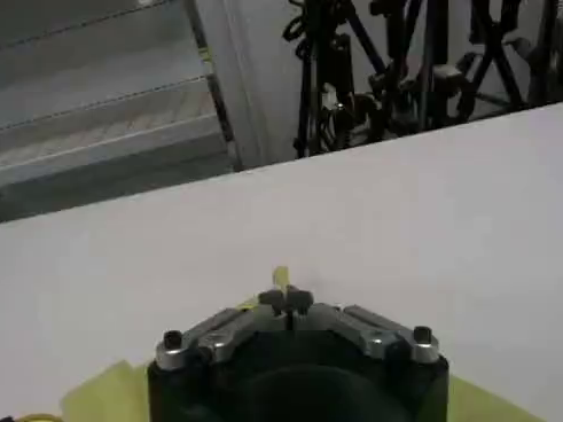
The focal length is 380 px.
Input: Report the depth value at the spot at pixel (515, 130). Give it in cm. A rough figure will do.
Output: 34 cm.
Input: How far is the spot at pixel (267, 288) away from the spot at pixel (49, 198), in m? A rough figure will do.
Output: 1.16 m.
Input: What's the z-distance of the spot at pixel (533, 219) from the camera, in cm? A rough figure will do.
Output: 24 cm.
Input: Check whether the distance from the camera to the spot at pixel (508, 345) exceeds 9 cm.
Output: Yes.
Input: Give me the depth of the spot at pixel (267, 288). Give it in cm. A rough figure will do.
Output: 24 cm.
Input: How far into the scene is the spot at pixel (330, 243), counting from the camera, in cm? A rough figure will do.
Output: 27 cm.
